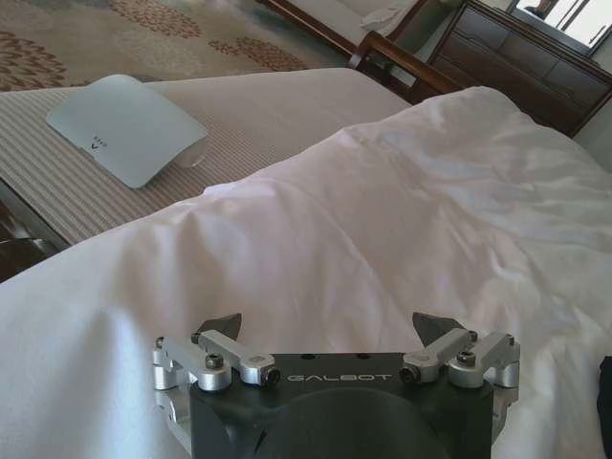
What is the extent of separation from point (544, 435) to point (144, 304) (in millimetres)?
293

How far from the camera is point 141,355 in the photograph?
171 mm

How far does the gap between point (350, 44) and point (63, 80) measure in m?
1.941

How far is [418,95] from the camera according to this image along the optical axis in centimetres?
279.7

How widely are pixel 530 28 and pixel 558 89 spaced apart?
0.424 m

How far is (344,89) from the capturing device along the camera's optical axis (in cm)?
124.9

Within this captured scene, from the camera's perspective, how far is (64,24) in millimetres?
1663

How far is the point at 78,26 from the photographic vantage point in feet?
5.590

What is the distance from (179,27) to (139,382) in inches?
98.76

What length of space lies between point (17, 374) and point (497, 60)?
2.971m

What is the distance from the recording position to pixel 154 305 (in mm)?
190

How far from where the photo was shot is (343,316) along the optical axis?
27.1 cm

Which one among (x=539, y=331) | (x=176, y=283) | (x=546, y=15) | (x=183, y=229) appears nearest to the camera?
(x=176, y=283)

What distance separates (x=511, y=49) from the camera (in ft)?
7.979

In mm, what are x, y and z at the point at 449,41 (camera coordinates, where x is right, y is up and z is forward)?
(981, 1331, 2589)

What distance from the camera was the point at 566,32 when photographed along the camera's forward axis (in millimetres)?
2596

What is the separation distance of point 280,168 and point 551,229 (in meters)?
0.473

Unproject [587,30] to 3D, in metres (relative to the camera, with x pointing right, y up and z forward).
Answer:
(1.891, 1.381, 2.542)

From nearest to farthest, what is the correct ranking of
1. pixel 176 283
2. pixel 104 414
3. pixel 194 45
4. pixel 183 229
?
pixel 104 414 → pixel 176 283 → pixel 183 229 → pixel 194 45

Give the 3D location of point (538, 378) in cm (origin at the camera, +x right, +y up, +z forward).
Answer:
(19.4, -12.1, 31.5)

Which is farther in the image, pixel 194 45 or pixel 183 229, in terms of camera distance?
pixel 194 45

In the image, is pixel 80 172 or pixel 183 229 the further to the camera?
pixel 80 172

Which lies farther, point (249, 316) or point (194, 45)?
point (194, 45)
